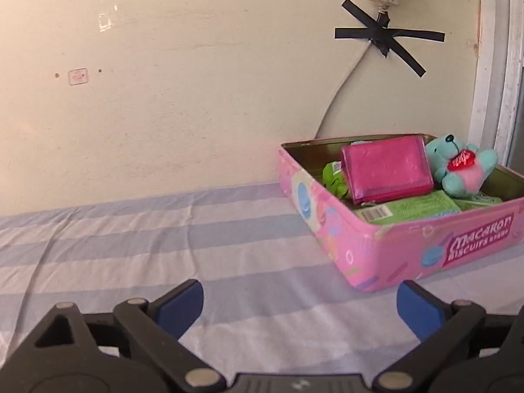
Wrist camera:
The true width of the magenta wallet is 7.0 cm.
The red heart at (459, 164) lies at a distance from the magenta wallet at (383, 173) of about 10.9 cm.
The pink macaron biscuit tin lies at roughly 30.3 cm from the camera.
